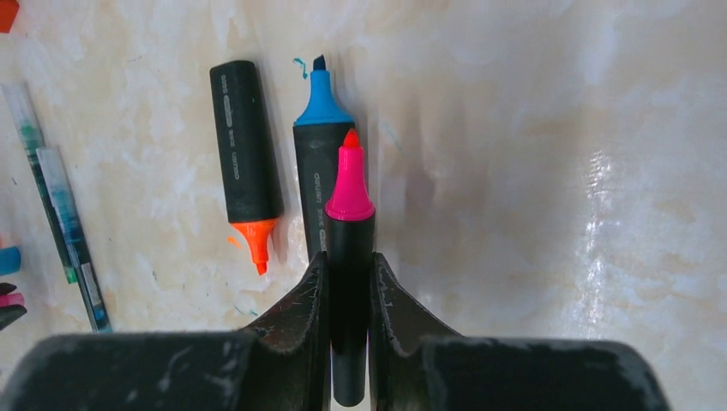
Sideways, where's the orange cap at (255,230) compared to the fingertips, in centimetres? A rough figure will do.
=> left 5 centimetres
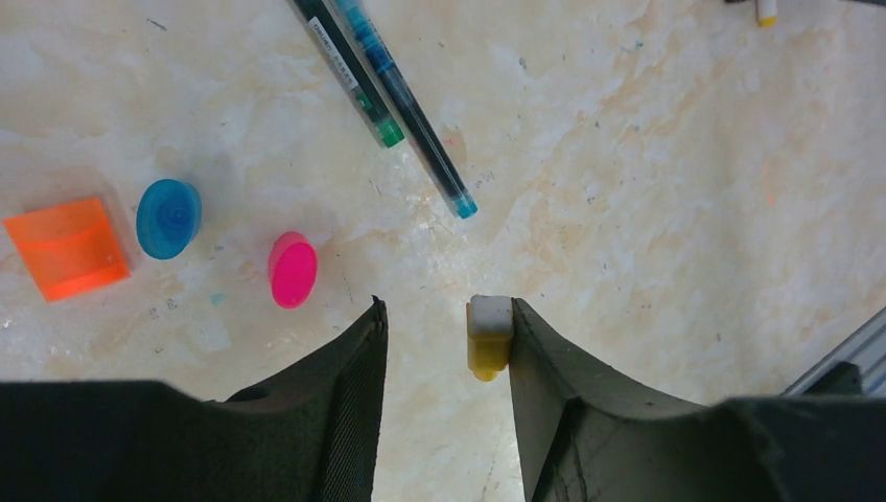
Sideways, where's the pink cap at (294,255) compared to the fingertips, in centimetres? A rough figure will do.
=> left 6 centimetres
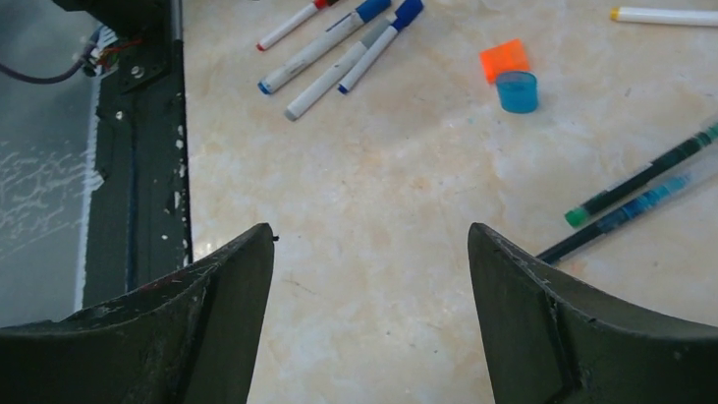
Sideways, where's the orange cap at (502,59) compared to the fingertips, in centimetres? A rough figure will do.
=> right 9 centimetres
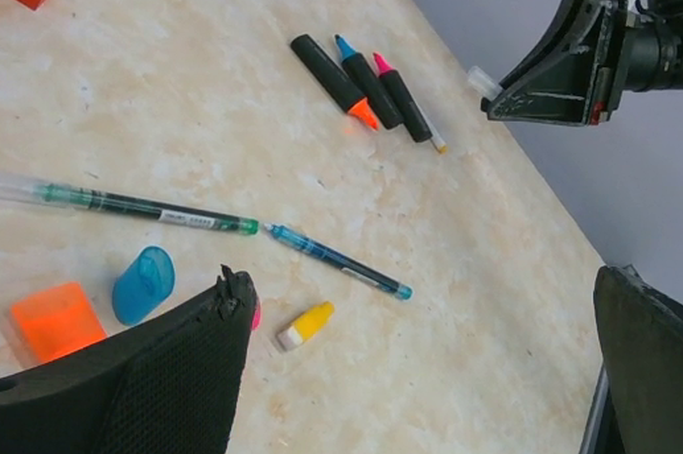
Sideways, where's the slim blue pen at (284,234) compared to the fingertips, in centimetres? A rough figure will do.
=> left 9 centimetres
